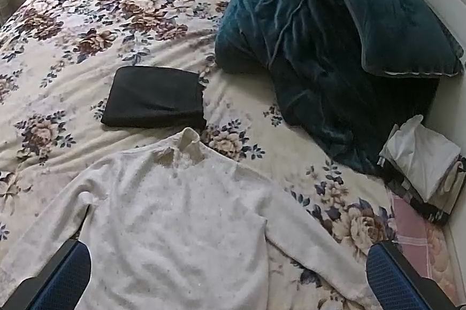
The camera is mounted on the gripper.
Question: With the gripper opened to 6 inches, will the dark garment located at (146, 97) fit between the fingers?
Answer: nope

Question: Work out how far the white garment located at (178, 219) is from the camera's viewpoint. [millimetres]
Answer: The white garment located at (178, 219) sits about 794 millimetres away.

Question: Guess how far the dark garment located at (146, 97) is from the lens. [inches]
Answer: I'd say 38.8 inches.

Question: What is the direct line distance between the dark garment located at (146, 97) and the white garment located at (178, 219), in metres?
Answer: Around 0.412 metres, point to point.

